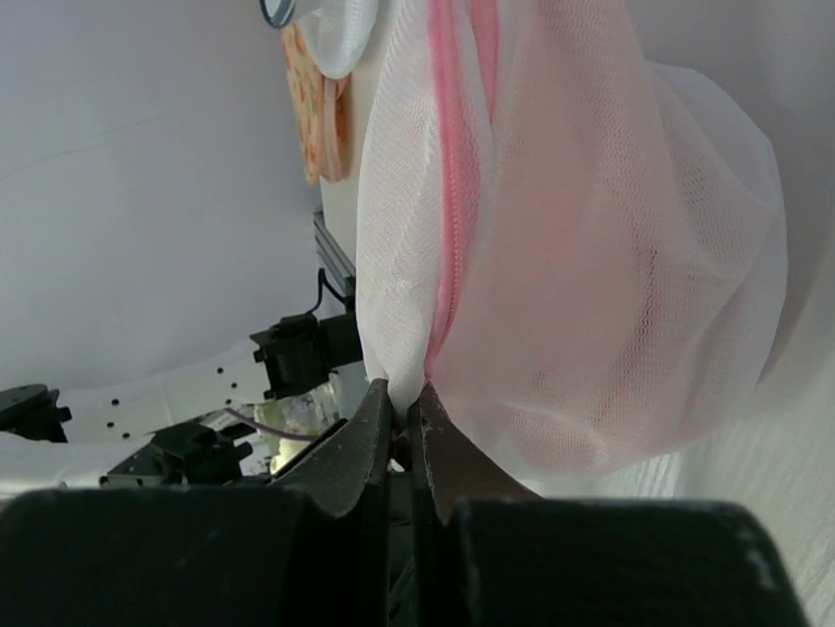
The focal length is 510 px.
required lateral move for the pink zip seen at (x=450, y=195)	Right.
left/right shift for the pale pink bra seen at (x=626, y=261)	Right 6.2 cm.
end effector approach distance the pink zip seen at (x=450, y=195)	0.9 cm.
the pale pink bra seen at (x=626, y=261) camera range	14.2 cm.
